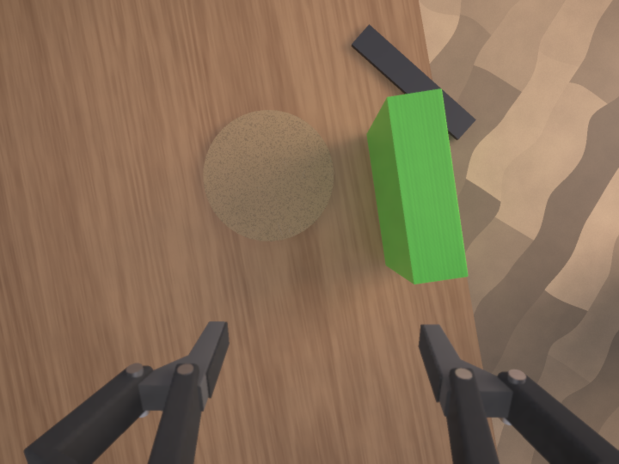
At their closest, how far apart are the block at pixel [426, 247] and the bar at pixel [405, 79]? about 0.02 metres
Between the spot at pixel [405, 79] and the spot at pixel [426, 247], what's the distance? about 0.15 metres
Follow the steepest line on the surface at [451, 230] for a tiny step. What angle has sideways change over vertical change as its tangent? about 90 degrees
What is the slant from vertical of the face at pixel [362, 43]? about 90 degrees
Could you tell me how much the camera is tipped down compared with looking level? about 88 degrees
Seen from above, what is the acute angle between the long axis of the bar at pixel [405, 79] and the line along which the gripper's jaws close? about 41 degrees
